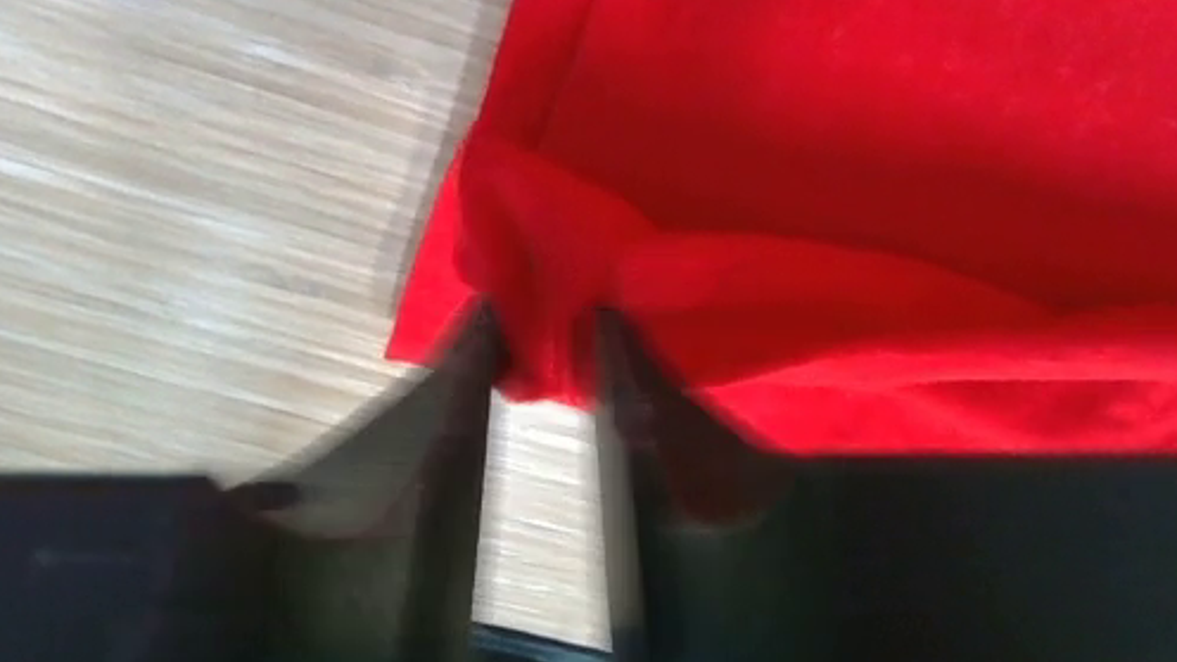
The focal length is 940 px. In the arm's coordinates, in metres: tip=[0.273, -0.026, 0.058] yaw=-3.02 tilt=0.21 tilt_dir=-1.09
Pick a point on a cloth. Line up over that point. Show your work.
Cloth: pixel (907, 84)
Going straight down, the gripper lands at: (549, 307)
Offset right in the image ≈ 0.062 m
Offset up in the image ≈ 0.021 m
Image right, in the arm's axes = (cos(yaw), sin(yaw)) = (cos(-3.02), sin(-3.02)) = (-0.993, -0.121)
Image up, in the arm's axes = (-sin(yaw), cos(yaw)) = (0.121, -0.993)
Move = offset right · image right + offset up · image up = 0.062 · (-0.993, -0.121) + 0.021 · (0.121, -0.993) = (-0.059, -0.028) m
Goal = tip + move = (0.273, -0.026) + (-0.059, -0.028) = (0.214, -0.054) m
Length of the move = √((-0.059)² + (-0.028)²) = 0.065 m
Lined up before the move (within 0.02 m)? 0.065 ≥ 0.02, so no
